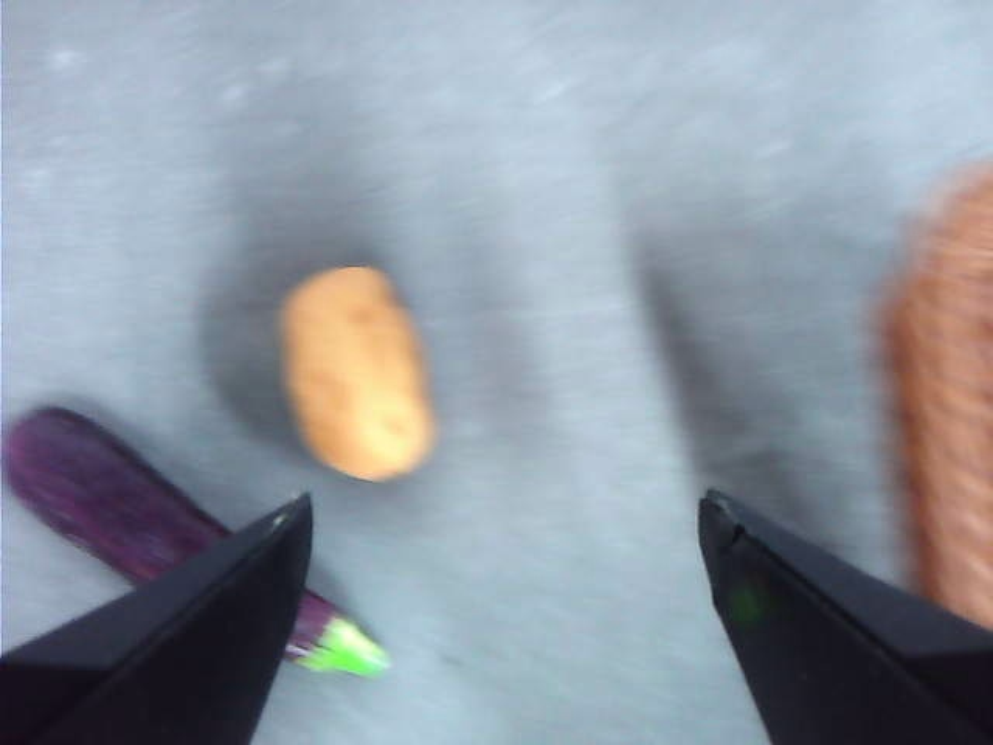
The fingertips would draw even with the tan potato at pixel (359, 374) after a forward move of 16.6 cm.
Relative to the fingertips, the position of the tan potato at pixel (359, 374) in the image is higher.
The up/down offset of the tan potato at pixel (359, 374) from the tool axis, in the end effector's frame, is 3.3 cm down.
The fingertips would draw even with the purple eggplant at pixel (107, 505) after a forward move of 12.2 cm.
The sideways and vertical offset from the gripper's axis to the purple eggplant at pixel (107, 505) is 15.4 cm left and 7.1 cm down.
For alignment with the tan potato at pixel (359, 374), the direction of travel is left.
